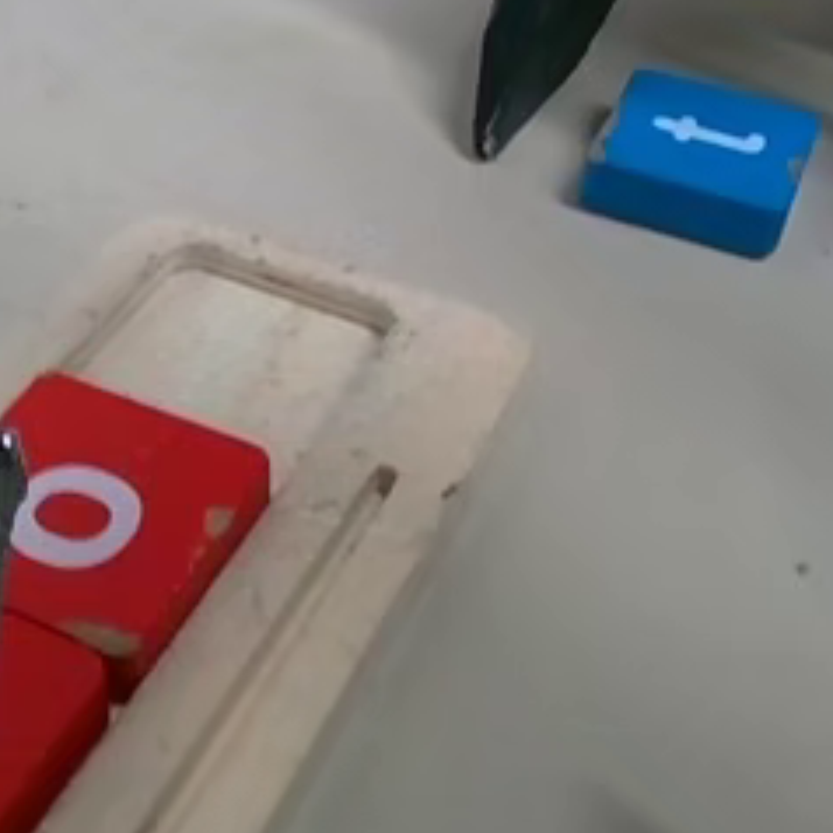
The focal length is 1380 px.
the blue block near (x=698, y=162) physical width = 3 cm
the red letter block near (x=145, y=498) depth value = 16 cm
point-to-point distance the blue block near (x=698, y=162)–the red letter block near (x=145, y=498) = 11 cm
